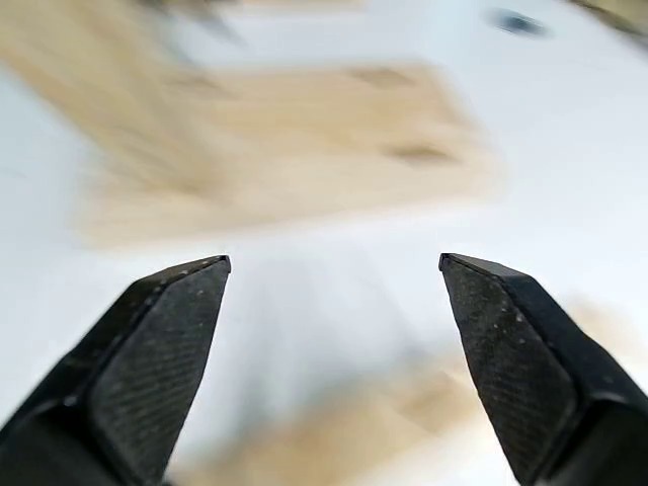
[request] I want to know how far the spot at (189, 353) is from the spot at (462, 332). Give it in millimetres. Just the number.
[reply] 73
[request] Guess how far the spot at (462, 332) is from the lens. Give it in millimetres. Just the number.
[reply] 88
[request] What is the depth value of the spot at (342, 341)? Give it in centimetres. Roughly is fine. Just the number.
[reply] 16
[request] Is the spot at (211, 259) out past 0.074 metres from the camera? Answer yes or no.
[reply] yes
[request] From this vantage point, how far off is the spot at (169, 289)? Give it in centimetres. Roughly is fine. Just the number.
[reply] 7
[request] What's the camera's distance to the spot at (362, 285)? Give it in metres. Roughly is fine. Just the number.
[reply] 0.18
